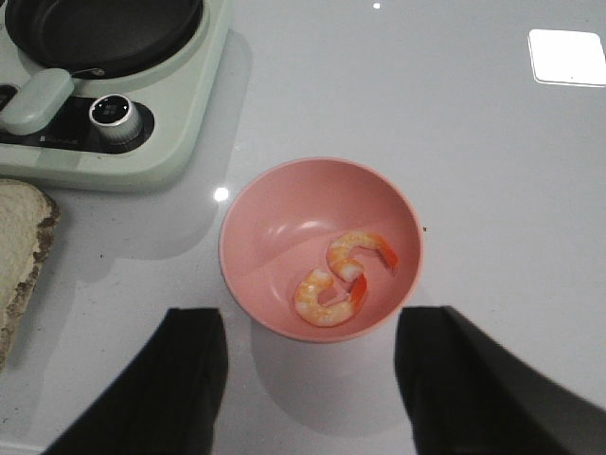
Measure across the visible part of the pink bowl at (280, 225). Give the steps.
True size ≈ 13.2 cm
Opposite edges: (220, 250), (422, 250)
Size in the image = 422 - 220 = 202 px
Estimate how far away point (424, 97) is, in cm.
44.3
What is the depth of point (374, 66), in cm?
46.5
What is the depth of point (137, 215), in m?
0.389
